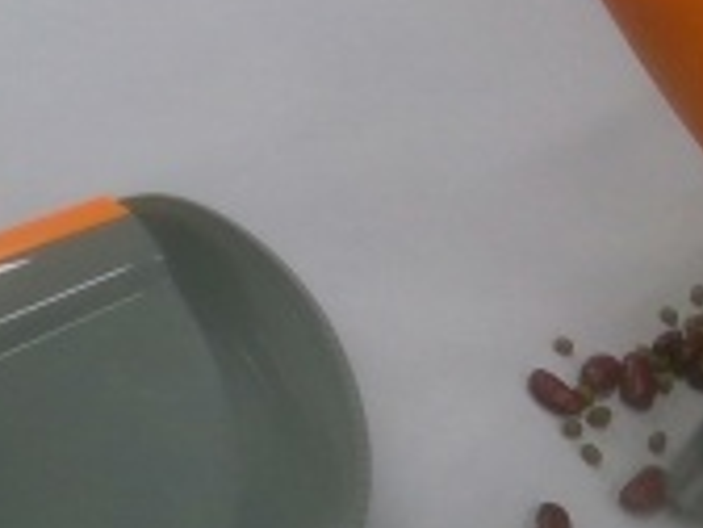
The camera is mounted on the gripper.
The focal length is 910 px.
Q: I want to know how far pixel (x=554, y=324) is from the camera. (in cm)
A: 25.4
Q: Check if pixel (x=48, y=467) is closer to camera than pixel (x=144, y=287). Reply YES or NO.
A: YES
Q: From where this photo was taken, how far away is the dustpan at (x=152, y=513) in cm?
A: 18.5
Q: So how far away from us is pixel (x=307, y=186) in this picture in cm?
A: 28.4
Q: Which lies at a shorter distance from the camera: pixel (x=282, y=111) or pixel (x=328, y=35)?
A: pixel (x=282, y=111)
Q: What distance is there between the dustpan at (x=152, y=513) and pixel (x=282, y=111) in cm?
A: 16.7
